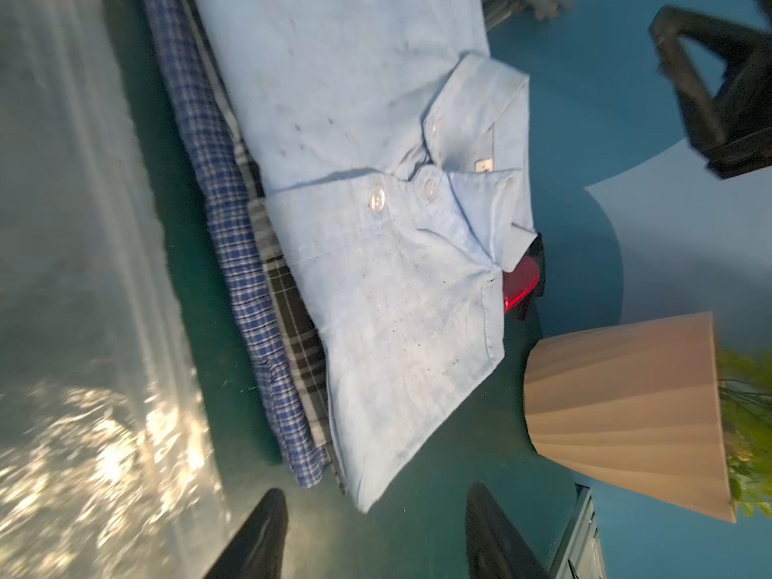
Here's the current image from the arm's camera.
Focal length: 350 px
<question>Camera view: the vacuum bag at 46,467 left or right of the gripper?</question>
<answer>Left.</answer>
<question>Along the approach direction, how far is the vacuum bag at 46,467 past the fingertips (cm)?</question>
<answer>2.6 cm.</answer>
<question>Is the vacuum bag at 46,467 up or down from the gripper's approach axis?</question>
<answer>Down.</answer>
